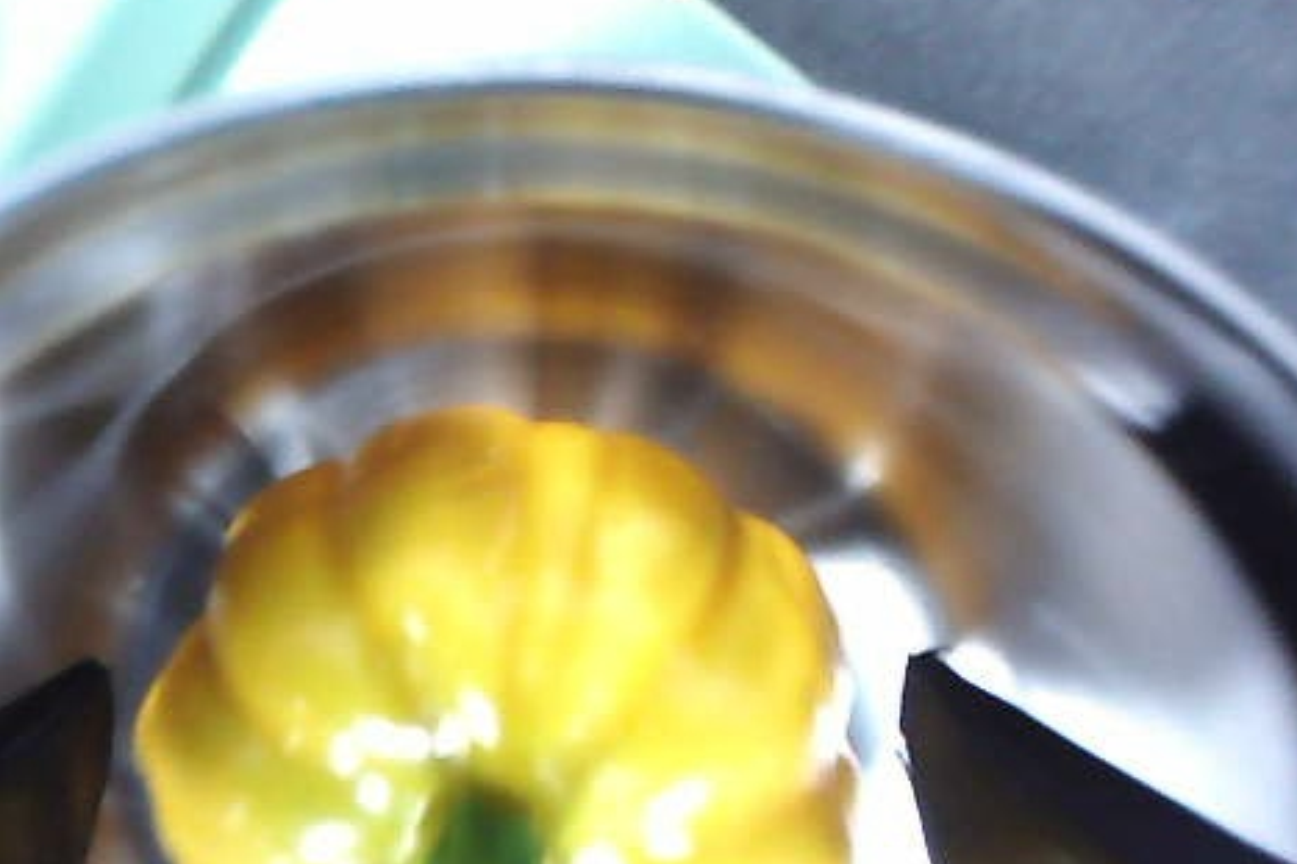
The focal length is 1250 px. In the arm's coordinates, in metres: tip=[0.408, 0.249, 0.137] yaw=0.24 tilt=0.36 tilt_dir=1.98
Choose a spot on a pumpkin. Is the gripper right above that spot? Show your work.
Pumpkin: pixel (501, 751)
Where the gripper would land: (515, 699)
Gap right in the image: about 0.000 m
Gap up in the image: about -0.002 m
Image right, in the arm's axes = (cos(yaw), sin(yaw)) = (cos(0.24), sin(0.24)) = (0.971, 0.238)
Image up, in the arm's axes = (-sin(yaw), cos(yaw)) = (-0.238, 0.971)
Move = gap right * image right + gap up * image up = 0.000 * (0.971, 0.238) + (-0.002) * (-0.238, 0.971) = (0.000, -0.002) m
Goal = tip + move = (0.408, 0.249) + (0.000, -0.002) = (0.408, 0.247) m
Length of the move = sqrt(0.000^2 + (-0.002)^2) = 0.002 m
Lined up (within 0.02 m)? 0.002 < 0.02, so yes
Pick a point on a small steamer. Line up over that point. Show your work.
Small steamer: pixel (512, 179)
Where the gripper would land: (515, 699)
Gap right in the image: about 0.001 m
Gap up in the image: about 0.046 m
Image right, in the arm's axes = (cos(yaw), sin(yaw)) = (cos(0.24), sin(0.24)) = (0.971, 0.238)
Image up, in the arm's axes = (-sin(yaw), cos(yaw)) = (-0.238, 0.971)
Move = gap right * image right + gap up * image up = 0.001 * (0.971, 0.238) + 0.046 * (-0.238, 0.971) = (-0.010, 0.045) m
Goal = tip + move = (0.408, 0.249) + (-0.010, 0.045) = (0.398, 0.294) m
Length of the move = sqrt((-0.010)^2 + 0.045^2) = 0.046 m
Already lined up (within 0.02 m)? 0.046 >= 0.02, so no
